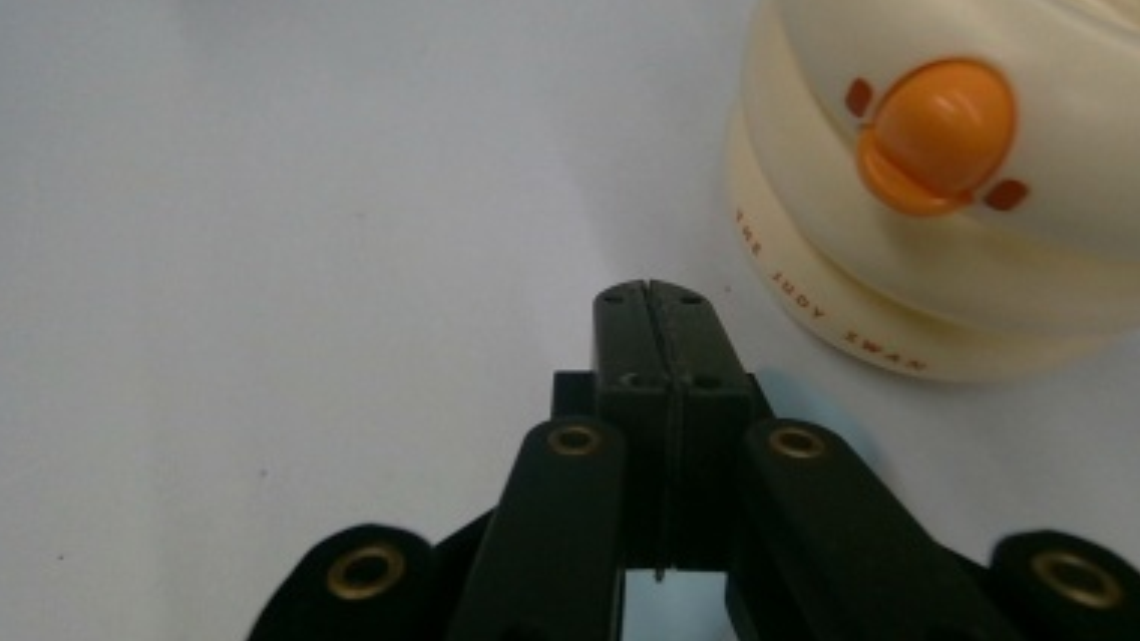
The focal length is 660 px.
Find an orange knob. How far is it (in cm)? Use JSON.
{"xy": [936, 139], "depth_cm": 8.1}
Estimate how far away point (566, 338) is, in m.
0.167
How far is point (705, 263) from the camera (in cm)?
17.2
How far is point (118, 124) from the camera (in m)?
0.207
